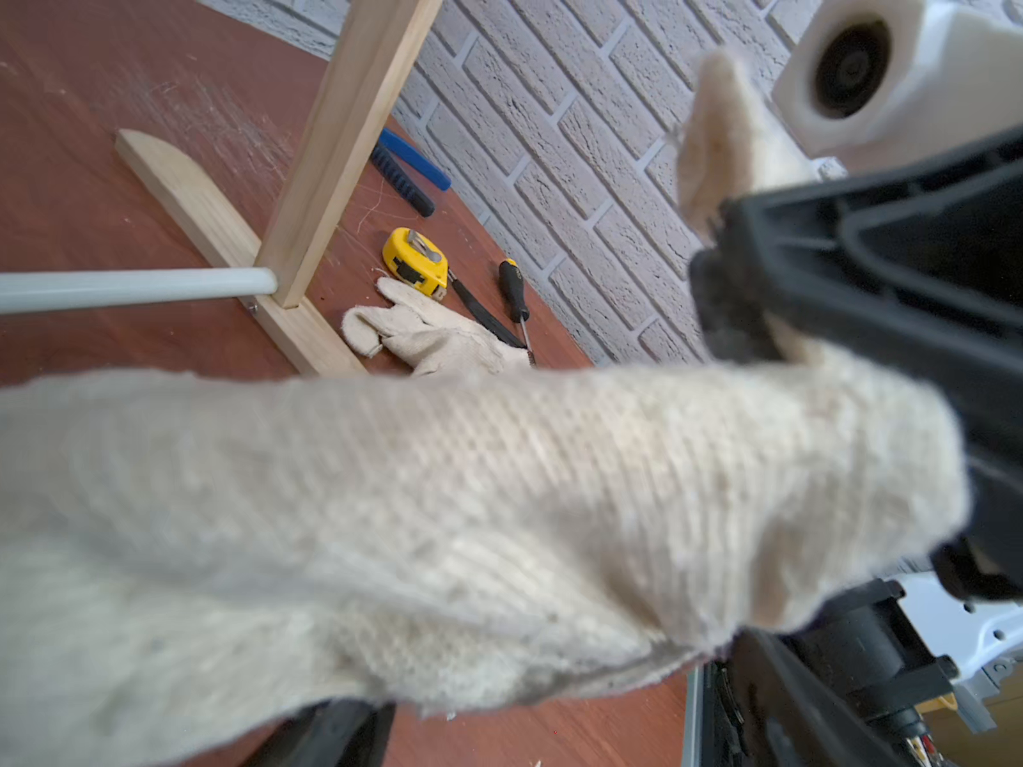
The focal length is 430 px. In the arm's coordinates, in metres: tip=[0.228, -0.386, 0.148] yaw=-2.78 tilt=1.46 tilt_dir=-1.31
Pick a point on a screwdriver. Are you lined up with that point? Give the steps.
Screwdriver: pixel (509, 273)
Spot straight below the gripper: below the picture
Gap right in the picture ≈ 0.002 m
Gap up in the picture ≈ 0.435 m
Picture right, in the arm's axes = (cos(yaw), sin(yaw)) = (cos(-2.78), sin(-2.78)) = (-0.935, -0.354)
Picture up, in the arm's axes = (-sin(yaw), cos(yaw)) = (0.354, -0.935)
Move = gap right × picture right + gap up × picture up = 0.002 × (-0.935, -0.354) + 0.435 × (0.354, -0.935) = (0.152, -0.407) m
Target = tip + move = (0.228, -0.386) + (0.152, -0.407) = (0.380, -0.793) m
Distance to move = √(0.152² + (-0.407)²) = 0.434 m
Lined up (within 0.02 m)? 0.434 ≥ 0.02, so no
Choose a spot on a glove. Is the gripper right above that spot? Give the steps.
Glove: pixel (437, 339)
Spot straight below the gripper: below the picture
Gap right in the picture ≈ -0.037 m
Gap up in the picture ≈ 0.230 m
Picture right, in the arm's axes = (cos(yaw), sin(yaw)) = (cos(-2.78), sin(-2.78)) = (-0.935, -0.354)
Picture up, in the arm's axes = (-sin(yaw), cos(yaw)) = (0.354, -0.935)
Move = gap right × picture right + gap up × picture up = -0.037 × (-0.935, -0.354) + 0.230 × (0.354, -0.935) = (0.116, -0.202) m
Target = tip + move = (0.228, -0.386) + (0.116, -0.202) = (0.344, -0.588) m
Distance to move = √(0.116² + (-0.202)²) = 0.233 m
Lined up (within 0.02 m)? 0.233 ≥ 0.02, so no
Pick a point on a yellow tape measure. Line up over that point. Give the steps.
Yellow tape measure: pixel (415, 262)
Spot straight below the gripper: below the picture
Gap right in the picture ≈ -0.080 m
Gap up in the picture ≈ 0.309 m
Picture right, in the arm's axes = (cos(yaw), sin(yaw)) = (cos(-2.78), sin(-2.78)) = (-0.935, -0.354)
Picture up, in the arm's axes = (-sin(yaw), cos(yaw)) = (0.354, -0.935)
Move = gap right × picture right + gap up × picture up = -0.080 × (-0.935, -0.354) + 0.309 × (0.354, -0.935) = (0.184, -0.261) m
Target = tip + move = (0.228, -0.386) + (0.184, -0.261) = (0.412, -0.647) m
Distance to move = √(0.184² + (-0.261)²) = 0.319 m
Lined up before the move (within 0.02 m)? 0.319 ≥ 0.02, so no
